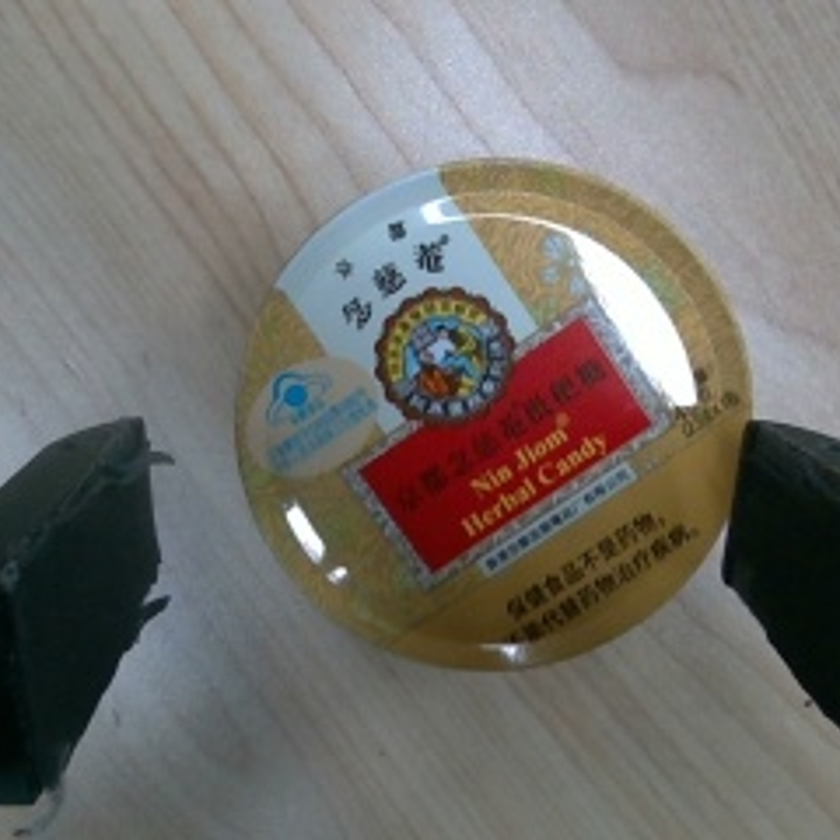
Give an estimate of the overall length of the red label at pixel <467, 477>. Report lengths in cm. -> 3.5 centimetres
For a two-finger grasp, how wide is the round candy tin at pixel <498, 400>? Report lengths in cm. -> 6.7 centimetres
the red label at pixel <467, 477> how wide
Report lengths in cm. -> 1.4 centimetres
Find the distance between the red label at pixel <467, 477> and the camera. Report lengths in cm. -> 10.3 centimetres
